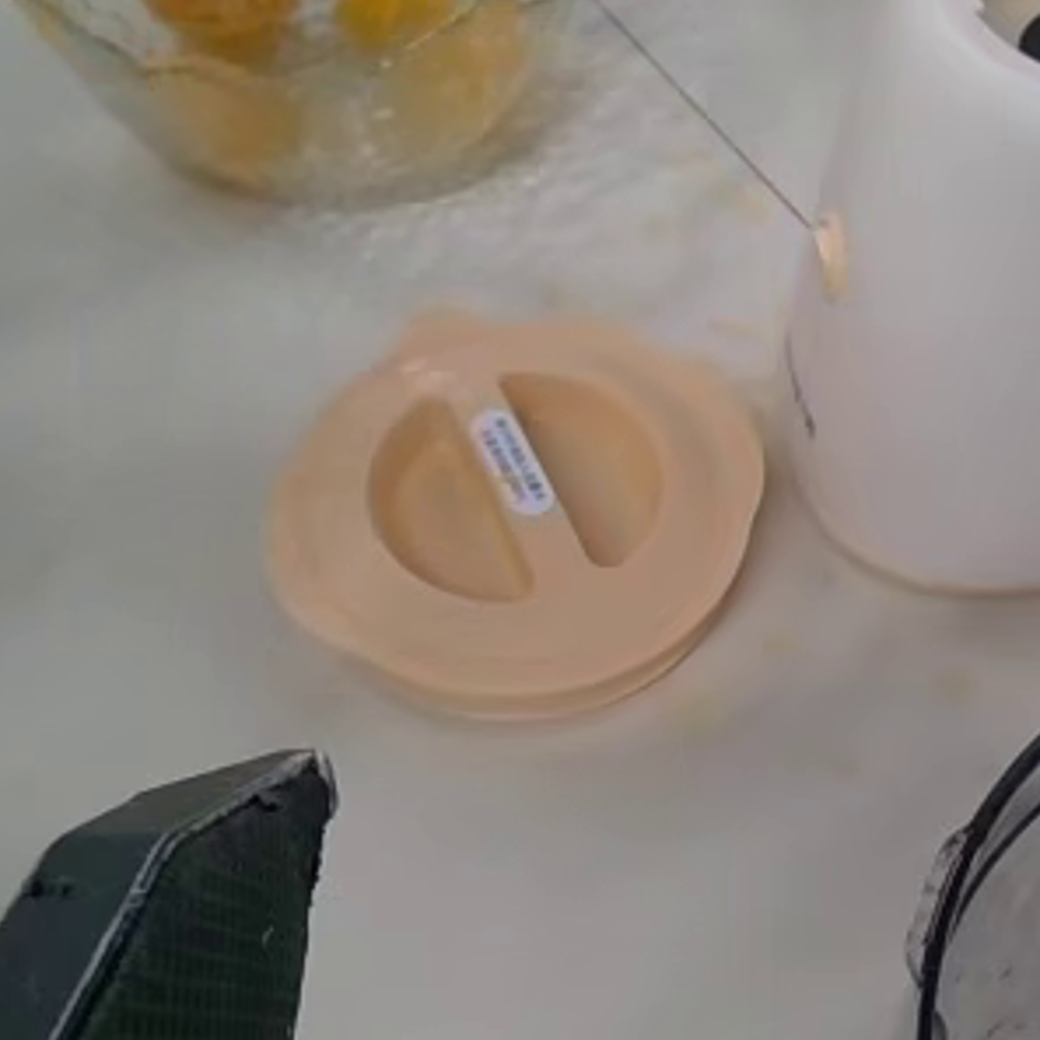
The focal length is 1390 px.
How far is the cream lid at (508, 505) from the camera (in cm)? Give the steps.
Actual size ≈ 12.0 cm
Endpoints: (326, 415), (715, 609)
Size in pixels = √((715 - 326)² + (609 - 415)²) = 435 px
Depth = focal length × actual size / size in pixels = 1390 × 12.0 / 435 = 38.3 cm
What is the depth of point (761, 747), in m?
0.361
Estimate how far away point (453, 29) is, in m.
0.398
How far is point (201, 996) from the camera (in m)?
0.074
